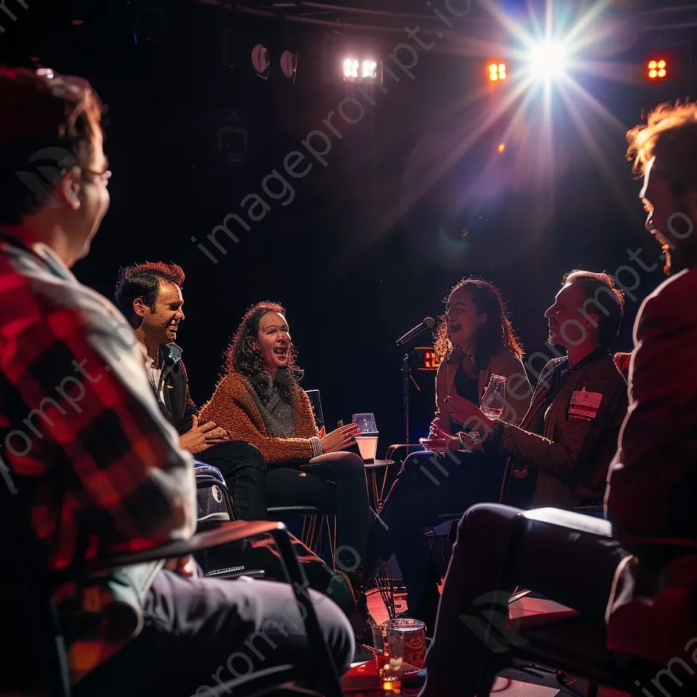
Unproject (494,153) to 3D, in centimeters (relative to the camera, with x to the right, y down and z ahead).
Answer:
(160, -214, 742)

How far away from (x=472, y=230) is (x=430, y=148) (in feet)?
3.36

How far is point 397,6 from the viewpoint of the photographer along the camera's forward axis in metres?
5.34

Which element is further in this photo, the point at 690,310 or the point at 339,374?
the point at 339,374

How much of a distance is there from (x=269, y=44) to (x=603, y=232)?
4209 mm

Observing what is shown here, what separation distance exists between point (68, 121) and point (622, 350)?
7444 mm

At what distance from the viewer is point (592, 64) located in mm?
6331

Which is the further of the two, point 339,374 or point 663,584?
point 339,374

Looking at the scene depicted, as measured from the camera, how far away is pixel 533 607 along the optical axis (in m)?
3.32

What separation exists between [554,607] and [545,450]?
1077 millimetres

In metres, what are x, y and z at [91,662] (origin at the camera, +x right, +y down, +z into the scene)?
(-0.38, 0.46, 1.01)

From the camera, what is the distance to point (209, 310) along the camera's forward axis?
6.34m

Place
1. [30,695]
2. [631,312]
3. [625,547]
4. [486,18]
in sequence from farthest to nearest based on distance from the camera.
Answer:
1. [631,312]
2. [486,18]
3. [625,547]
4. [30,695]

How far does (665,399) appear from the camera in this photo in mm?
1153

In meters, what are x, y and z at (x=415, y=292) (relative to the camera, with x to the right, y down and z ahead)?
(0.75, -0.62, 7.55)

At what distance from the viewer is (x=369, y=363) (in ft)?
24.2

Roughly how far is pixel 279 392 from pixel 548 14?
407 centimetres

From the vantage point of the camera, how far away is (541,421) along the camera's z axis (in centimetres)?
295

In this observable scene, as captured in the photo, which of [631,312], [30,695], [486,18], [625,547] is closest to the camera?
[30,695]

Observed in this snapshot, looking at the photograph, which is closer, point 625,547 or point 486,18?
point 625,547

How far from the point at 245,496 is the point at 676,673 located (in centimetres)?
240

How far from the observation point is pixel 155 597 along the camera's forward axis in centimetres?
112

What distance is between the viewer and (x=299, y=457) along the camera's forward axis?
372 centimetres
